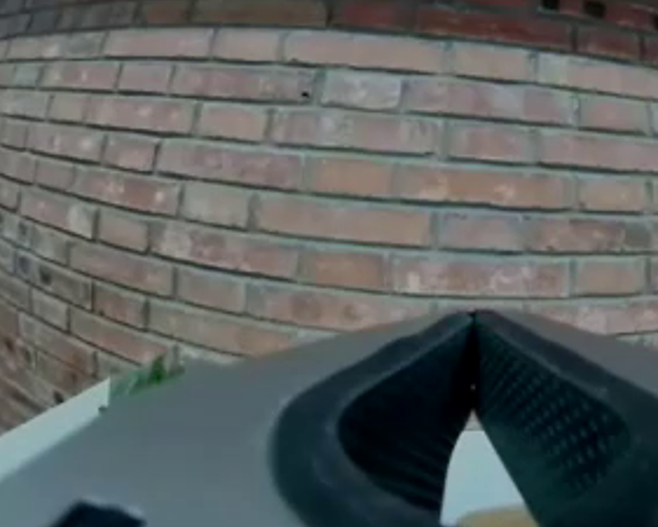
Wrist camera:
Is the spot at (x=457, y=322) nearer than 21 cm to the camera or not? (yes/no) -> yes
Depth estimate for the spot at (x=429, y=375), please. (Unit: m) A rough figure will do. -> 0.10 m
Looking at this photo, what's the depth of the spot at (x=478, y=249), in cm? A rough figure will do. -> 42 cm
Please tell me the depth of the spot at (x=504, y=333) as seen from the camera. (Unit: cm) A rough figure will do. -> 10 cm
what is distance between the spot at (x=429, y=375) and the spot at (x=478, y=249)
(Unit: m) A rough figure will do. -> 0.36 m
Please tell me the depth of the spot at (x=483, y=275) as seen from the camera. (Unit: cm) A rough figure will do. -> 43 cm
